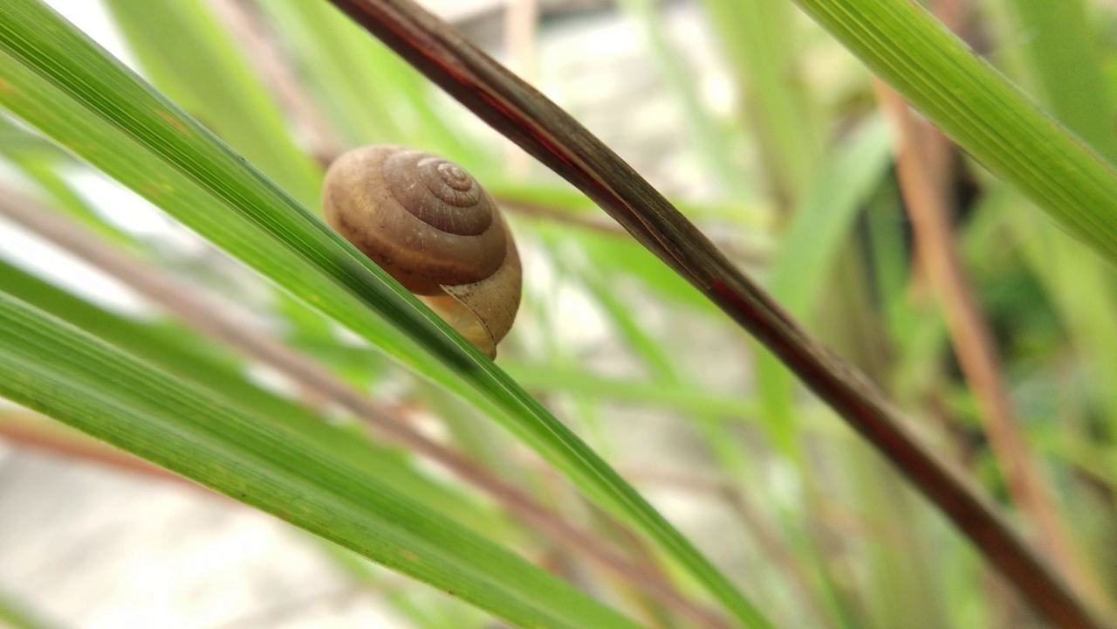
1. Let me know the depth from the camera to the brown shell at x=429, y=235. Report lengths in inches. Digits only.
2.2
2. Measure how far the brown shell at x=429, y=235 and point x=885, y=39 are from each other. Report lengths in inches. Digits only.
1.1
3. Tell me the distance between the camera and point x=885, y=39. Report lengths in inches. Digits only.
1.7
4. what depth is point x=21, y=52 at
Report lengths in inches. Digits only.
1.6
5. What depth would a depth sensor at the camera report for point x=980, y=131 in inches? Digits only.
1.8
